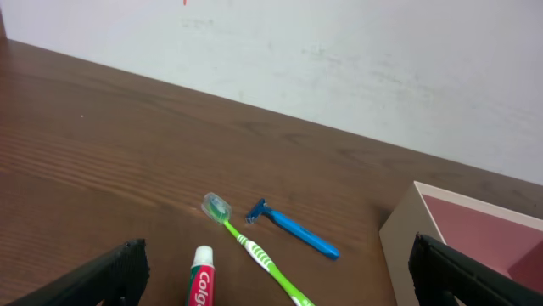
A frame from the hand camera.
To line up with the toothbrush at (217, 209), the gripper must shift left.
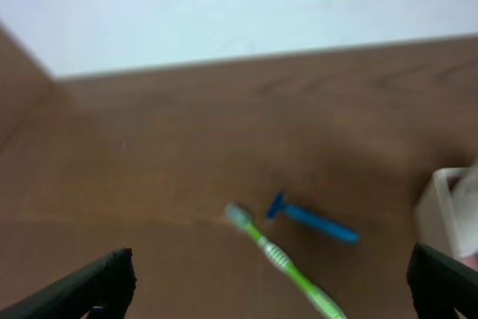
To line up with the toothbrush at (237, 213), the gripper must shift left.
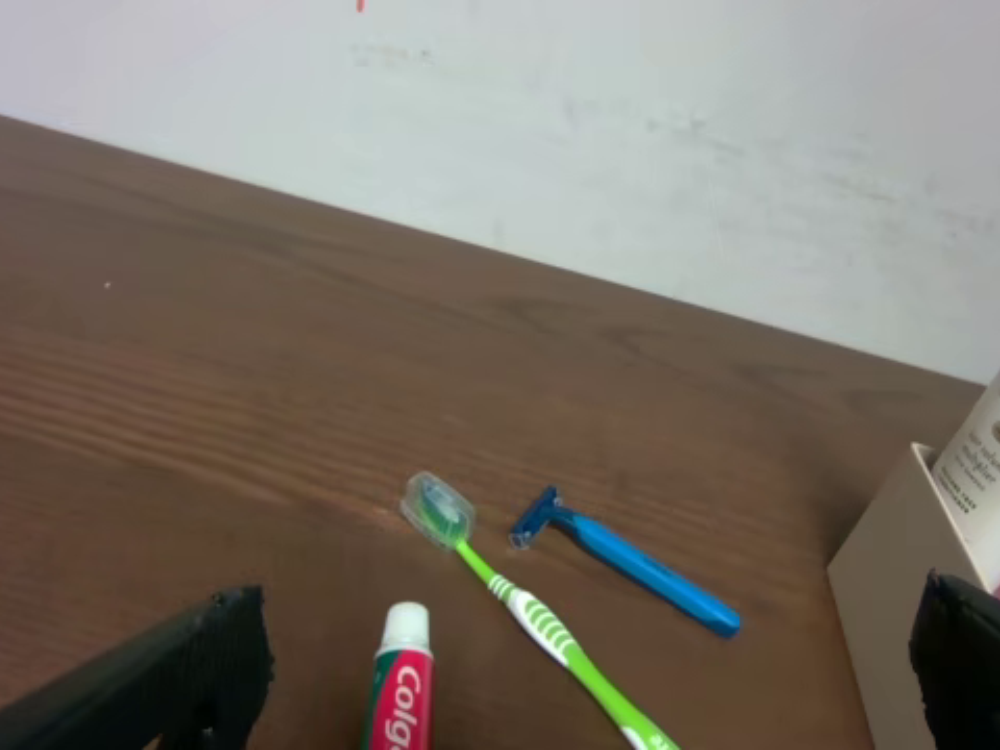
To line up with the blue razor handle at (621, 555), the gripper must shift right.
